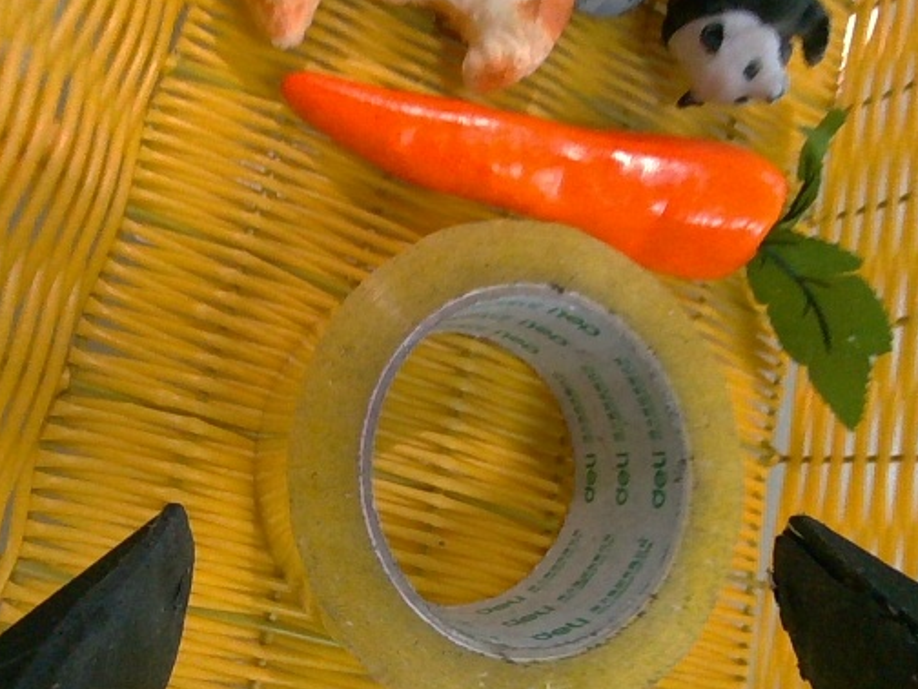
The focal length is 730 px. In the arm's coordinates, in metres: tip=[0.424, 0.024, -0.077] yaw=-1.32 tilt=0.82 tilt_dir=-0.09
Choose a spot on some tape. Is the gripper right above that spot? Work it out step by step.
Tape: pixel (317, 482)
Spot straight below the gripper: (377, 540)
Offset right in the picture ~ -0.013 m
Offset up in the picture ~ 0.011 m
Picture right, in the arm's axes = (cos(yaw), sin(yaw)) = (cos(-1.32), sin(-1.32)) = (0.248, -0.969)
Picture up, in the arm's axes = (-sin(yaw), cos(yaw)) = (0.969, 0.248)
Move = offset right * picture right + offset up * picture up = -0.013 * (0.248, -0.969) + 0.011 * (0.969, 0.248) = (0.007, 0.015) m
Goal = tip + move = (0.424, 0.024) + (0.007, 0.015) = (0.431, 0.039) m
Length of the move = sqrt(0.007**2 + 0.015**2) = 0.017 m
Lined up (within 0.02 m)? 0.017 < 0.02, so yes
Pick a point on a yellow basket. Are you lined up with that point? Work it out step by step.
Yellow basket: pixel (10, 301)
Spot straight below the gripper: (377, 540)
Offset right in the picture ~ -0.073 m
Offset up in the picture ~ 0.047 m
Picture right, in the arm's axes = (cos(yaw), sin(yaw)) = (cos(-1.32), sin(-1.32)) = (0.248, -0.969)
Picture up, in the arm's axes = (-sin(yaw), cos(yaw)) = (0.969, 0.248)
Move = offset right * picture right + offset up * picture up = -0.073 * (0.248, -0.969) + 0.047 * (0.969, 0.248) = (0.027, 0.082) m
Goal = tip + move = (0.424, 0.024) + (0.027, 0.082) = (0.451, 0.106) m
Length of the move = sqrt(0.027**2 + 0.082**2) = 0.086 m
Lined up (within 0.02 m)? 0.086 >= 0.02, so no
